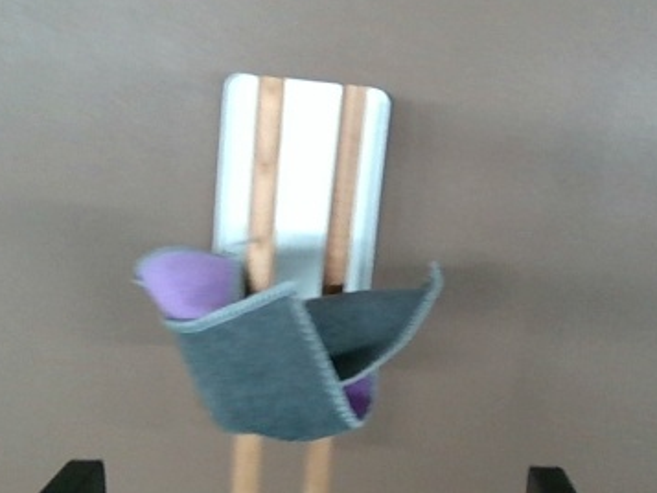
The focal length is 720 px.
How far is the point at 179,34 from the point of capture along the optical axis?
0.464m

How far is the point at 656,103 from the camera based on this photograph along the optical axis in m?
0.477

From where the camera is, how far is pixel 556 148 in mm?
482

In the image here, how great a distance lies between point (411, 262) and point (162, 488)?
24.9cm

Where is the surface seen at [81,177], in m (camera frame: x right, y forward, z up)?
(-0.164, 0.483, 0.046)

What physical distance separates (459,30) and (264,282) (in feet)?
0.735

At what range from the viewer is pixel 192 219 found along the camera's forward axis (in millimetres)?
491

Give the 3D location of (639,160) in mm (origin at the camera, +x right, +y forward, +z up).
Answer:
(216, 485, 60)

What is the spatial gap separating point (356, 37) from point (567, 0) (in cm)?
14.3

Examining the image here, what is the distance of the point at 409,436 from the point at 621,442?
162mm

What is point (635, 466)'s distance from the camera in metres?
0.535

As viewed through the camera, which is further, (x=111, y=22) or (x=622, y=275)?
(x=622, y=275)

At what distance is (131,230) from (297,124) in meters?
0.135

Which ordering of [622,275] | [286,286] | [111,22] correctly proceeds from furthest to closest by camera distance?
[622,275] → [111,22] → [286,286]

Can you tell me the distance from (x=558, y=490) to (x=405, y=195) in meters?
0.364

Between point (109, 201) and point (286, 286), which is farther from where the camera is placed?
point (109, 201)

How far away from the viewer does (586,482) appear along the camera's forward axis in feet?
1.763

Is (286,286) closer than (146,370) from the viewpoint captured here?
Yes

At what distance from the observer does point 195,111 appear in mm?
475

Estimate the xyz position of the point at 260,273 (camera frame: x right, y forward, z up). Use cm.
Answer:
(-3.4, 36.3, -1.3)

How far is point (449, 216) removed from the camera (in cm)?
49.2

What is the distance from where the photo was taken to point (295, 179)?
47.4 centimetres

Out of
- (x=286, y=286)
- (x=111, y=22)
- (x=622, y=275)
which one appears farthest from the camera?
(x=622, y=275)
